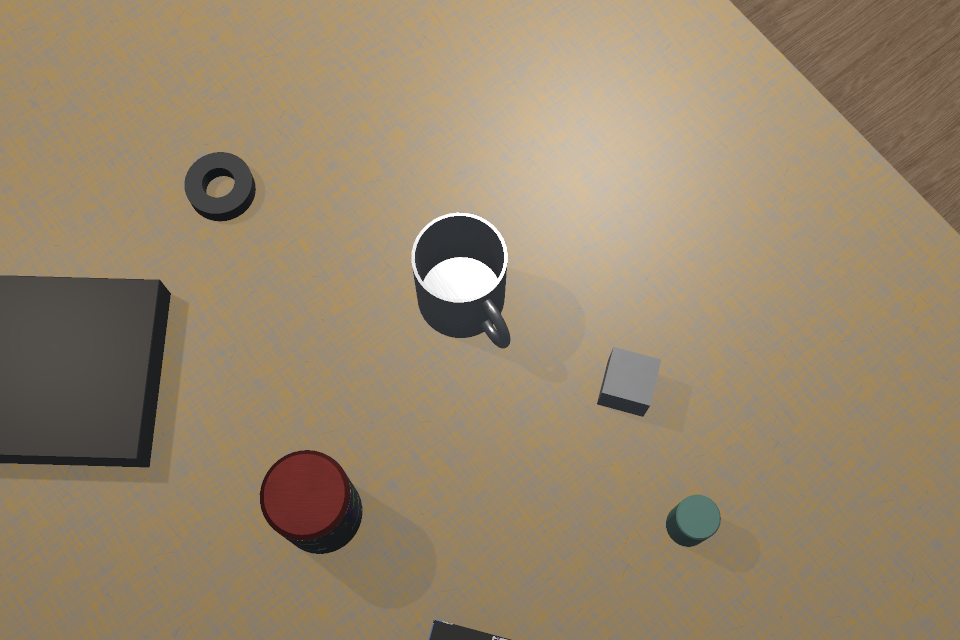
Operator: How far away from the viewer does the cube at pixel (629, 382) sit (millimeters)? Just the number.
Robot: 992
Operator: depth of the cylinder at pixel (693, 520)
I need it in millimeters. Just the number.
Robot: 944
Operator: I need to know if the point at (255, 433) is closer than 1400 mm to the camera. (Y/N)
Robot: Y
Operator: Tell me how far into the scene the mug at pixel (462, 272) sits, measured from the camera. I need it in millimeters. Just the number.
Robot: 1068
Operator: Depth of the point at (175, 50) from the viewer (millimeters)? Just the number.
Robot: 1148
Operator: Find out if the point at (303, 480) is farther than 520 mm from the camera
(Y/N)
Robot: Y
